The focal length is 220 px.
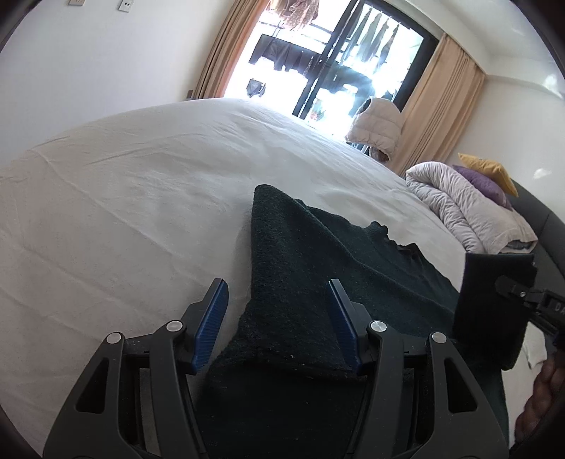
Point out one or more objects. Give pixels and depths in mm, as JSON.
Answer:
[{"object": "bed", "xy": [124, 212], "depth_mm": 129}]

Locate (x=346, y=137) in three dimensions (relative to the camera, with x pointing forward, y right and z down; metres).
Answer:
(1.897, 0.668, -0.871)

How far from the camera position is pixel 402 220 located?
0.466 m

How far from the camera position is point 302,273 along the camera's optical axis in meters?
0.149

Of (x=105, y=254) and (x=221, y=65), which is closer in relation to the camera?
(x=105, y=254)

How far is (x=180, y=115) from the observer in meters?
0.340

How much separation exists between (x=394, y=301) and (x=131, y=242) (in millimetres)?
221

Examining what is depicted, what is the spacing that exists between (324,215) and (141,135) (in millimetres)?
253

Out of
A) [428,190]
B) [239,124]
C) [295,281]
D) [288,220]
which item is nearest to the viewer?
[295,281]

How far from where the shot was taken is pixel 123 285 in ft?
0.307

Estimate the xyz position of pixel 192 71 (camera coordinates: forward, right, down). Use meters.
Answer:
(1.509, -0.774, -1.437)

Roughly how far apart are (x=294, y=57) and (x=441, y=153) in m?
2.502

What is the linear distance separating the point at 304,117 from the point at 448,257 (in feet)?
6.997

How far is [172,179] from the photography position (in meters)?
0.186

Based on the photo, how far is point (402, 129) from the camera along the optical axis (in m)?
1.857

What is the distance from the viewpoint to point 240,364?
9.0 cm

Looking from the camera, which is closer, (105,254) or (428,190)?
(105,254)

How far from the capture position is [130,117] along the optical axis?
25.3cm
